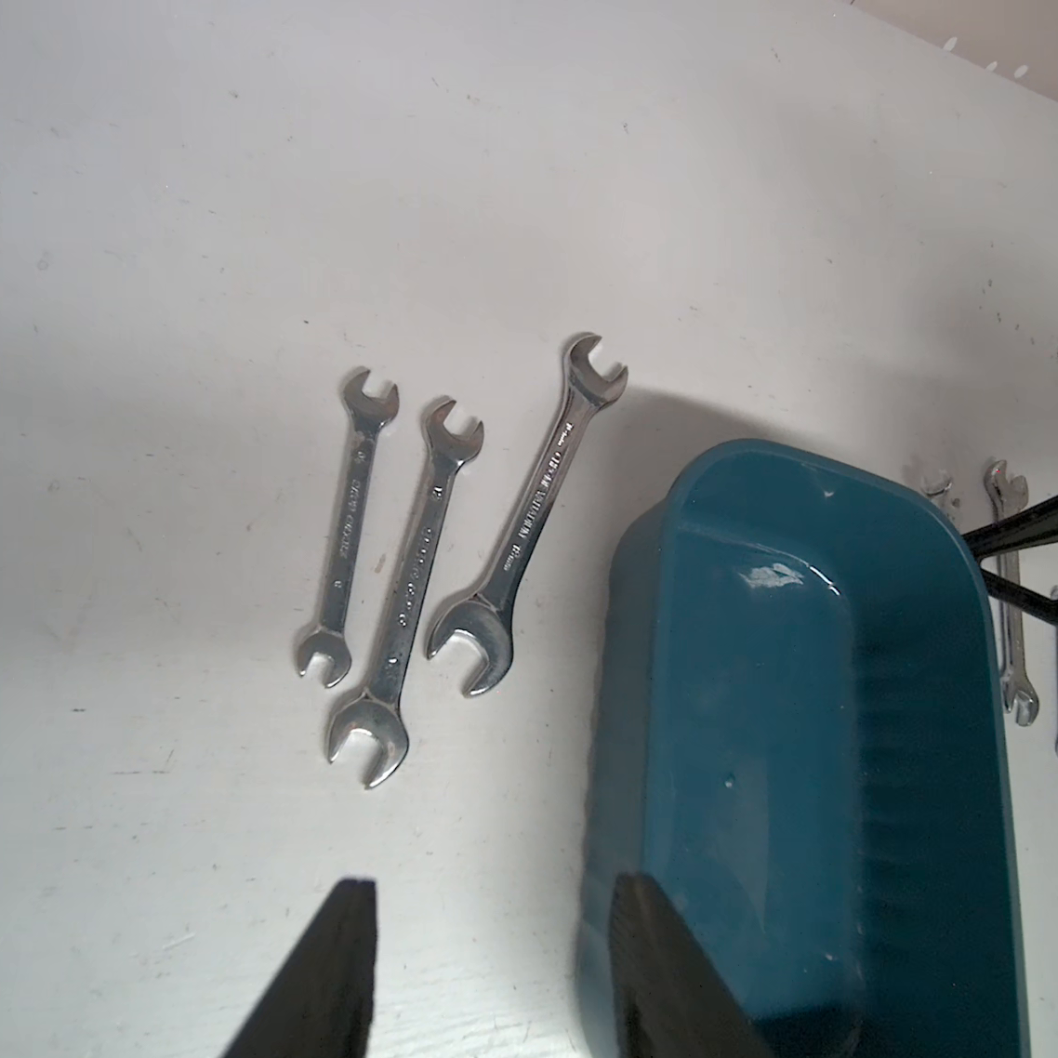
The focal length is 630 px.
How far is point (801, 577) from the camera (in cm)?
31.9
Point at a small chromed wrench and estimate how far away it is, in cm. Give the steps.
Position in the image: (369, 714)
Opposite edges: (369, 734), (463, 433)
Span in the image = sqrt((463 - 369)^2 + (734 - 433)^2) = 315 px
Physical span ≈ 12.3 cm
Depth = focal length * physical span / span in the image = 630 * 12.3 / 315 = 24.6 cm
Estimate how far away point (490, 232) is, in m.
0.306
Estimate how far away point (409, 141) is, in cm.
30.1
